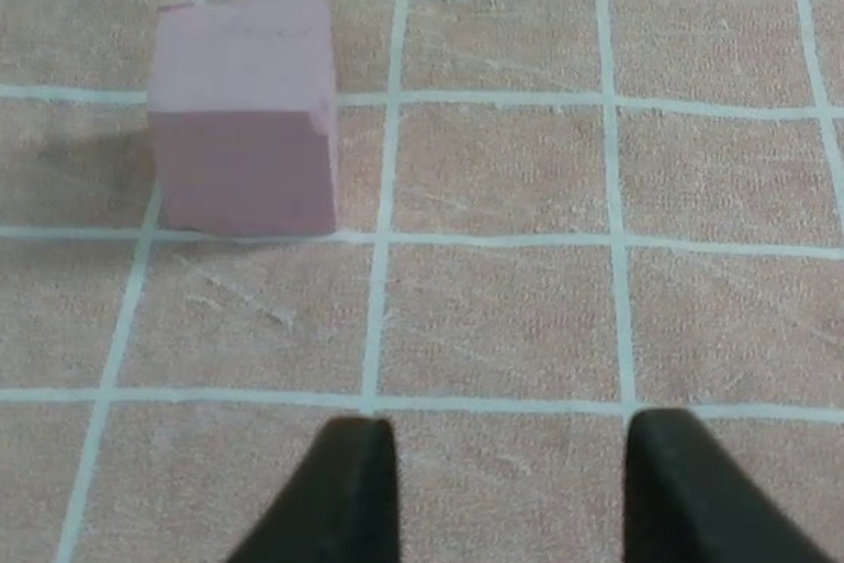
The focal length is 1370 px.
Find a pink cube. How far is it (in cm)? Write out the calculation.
Location: (245, 58)
Endpoints: (241, 1), (244, 234)
Size in the image = sqrt((244 - 241)^2 + (234 - 1)^2) = 233 px
Physical size ≈ 4.7 cm
Distance from the camera = focal length * physical size / size in the image = 1370 * 4.7 / 233 = 27.6 cm
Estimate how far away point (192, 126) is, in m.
0.26
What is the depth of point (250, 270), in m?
0.28
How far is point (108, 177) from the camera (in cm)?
29.5
